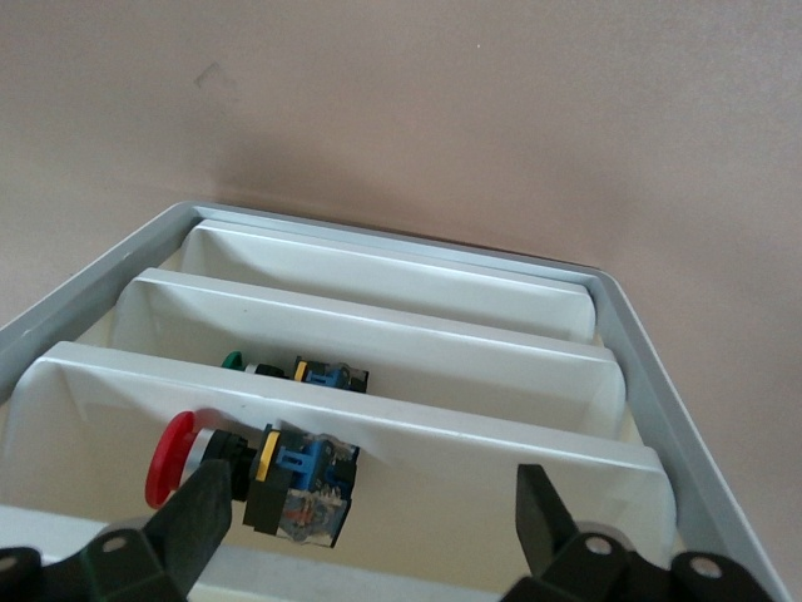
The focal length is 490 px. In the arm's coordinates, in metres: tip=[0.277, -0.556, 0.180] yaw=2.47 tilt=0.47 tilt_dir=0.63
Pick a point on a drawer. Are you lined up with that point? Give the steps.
Drawer: at (375, 439)
Where the gripper would land: (388, 424)
Offset right in the picture ≈ -0.005 m
Offset up in the picture ≈ -0.008 m
Picture right, in the arm's axes = (cos(yaw), sin(yaw)) = (cos(2.47), sin(2.47)) = (-0.783, 0.622)
Picture up, in the arm's axes = (-sin(yaw), cos(yaw)) = (-0.622, -0.783)
Move = offset right * picture right + offset up * picture up = -0.005 * (-0.783, 0.622) + (-0.008) * (-0.622, -0.783) = (0.009, 0.003) m
Target = tip + move = (0.277, -0.556) + (0.009, 0.003) = (0.286, -0.553) m
Length of the move = sqrt(0.009^2 + 0.003^2) = 0.009 m
Lined up (within 0.02 m)? 0.009 < 0.02, so yes
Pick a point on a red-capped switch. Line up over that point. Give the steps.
Red-capped switch: at (244, 469)
Where the gripper would land: (388, 424)
Offset right in the picture ≈ -0.054 m
Offset up in the picture ≈ -0.014 m
Picture right, in the arm's axes = (cos(yaw), sin(yaw)) = (cos(2.47), sin(2.47)) = (-0.783, 0.622)
Picture up, in the arm's axes = (-sin(yaw), cos(yaw)) = (-0.622, -0.783)
Move = offset right * picture right + offset up * picture up = -0.054 * (-0.783, 0.622) + (-0.014) * (-0.622, -0.783) = (0.051, -0.023) m
Target = tip + move = (0.277, -0.556) + (0.051, -0.023) = (0.328, -0.579) m
Length of the move = sqrt(0.051^2 + (-0.023)^2) = 0.056 m
Lined up to begin with (within 0.02 m)? 0.056 >= 0.02, so no
